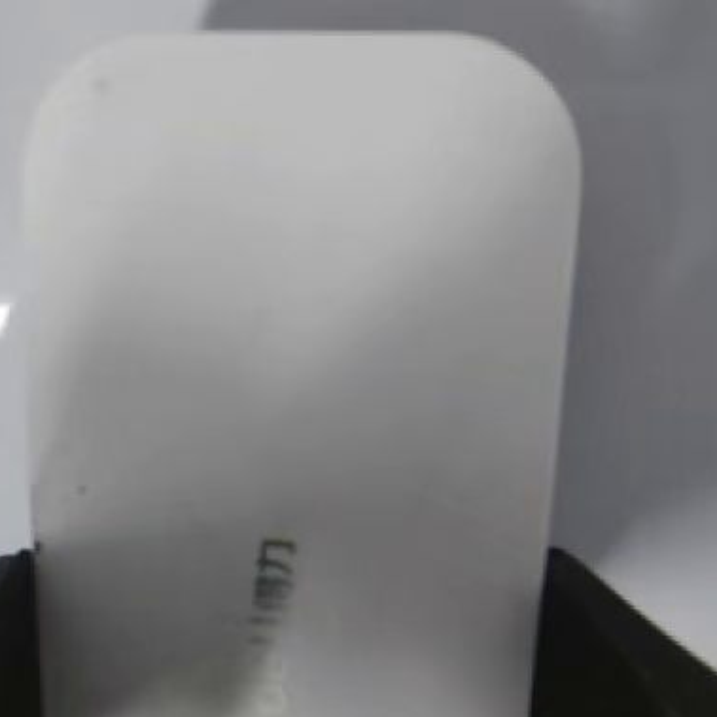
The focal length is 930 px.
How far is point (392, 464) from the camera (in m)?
0.106
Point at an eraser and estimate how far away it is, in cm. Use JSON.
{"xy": [299, 473], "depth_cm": 10.6}
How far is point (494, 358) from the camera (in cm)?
10.2
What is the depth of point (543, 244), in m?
0.099
